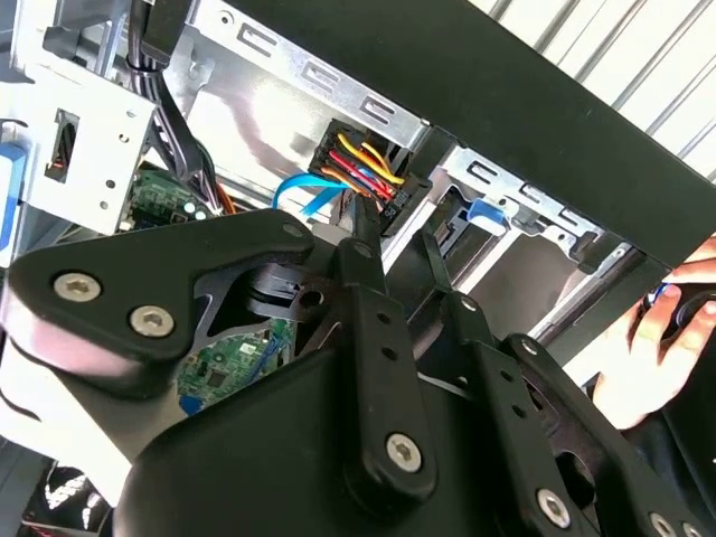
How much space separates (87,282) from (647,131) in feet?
1.305

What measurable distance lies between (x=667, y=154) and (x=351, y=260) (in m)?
0.130

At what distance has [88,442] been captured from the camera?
66 millimetres

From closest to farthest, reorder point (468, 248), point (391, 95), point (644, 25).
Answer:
point (391, 95)
point (468, 248)
point (644, 25)

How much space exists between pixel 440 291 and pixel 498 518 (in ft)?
0.231

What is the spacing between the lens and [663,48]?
1.009ft

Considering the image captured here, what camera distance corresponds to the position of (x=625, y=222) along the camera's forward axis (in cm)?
17.8

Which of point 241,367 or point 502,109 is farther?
point 241,367

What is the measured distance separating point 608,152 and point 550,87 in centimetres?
3.5

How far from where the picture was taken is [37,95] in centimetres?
14.7

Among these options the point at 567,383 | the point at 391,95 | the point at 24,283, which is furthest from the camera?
the point at 391,95

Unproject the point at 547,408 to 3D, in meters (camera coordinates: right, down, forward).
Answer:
(0.047, 0.035, 0.108)

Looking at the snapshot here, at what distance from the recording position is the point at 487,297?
29.9cm

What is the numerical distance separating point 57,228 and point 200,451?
203 mm

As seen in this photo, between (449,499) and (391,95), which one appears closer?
(449,499)

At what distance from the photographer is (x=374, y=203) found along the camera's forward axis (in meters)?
0.160

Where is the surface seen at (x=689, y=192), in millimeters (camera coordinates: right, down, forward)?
(131, -28, 172)

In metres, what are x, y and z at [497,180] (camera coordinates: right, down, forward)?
(0.054, -0.032, 0.169)

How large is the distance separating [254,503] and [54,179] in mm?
160

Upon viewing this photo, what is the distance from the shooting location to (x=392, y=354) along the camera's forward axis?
87 millimetres

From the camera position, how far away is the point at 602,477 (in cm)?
9.0

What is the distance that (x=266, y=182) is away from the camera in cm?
34.7

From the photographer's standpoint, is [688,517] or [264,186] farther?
[264,186]
